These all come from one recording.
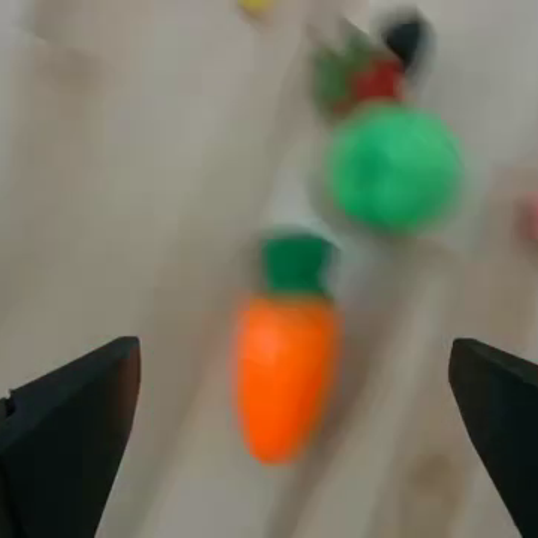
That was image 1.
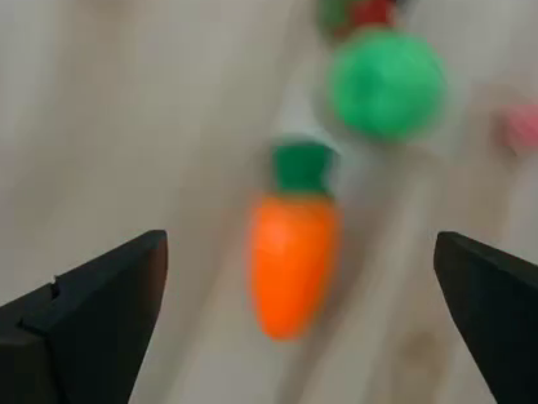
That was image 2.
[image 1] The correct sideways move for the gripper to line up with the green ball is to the right.
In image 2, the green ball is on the right.
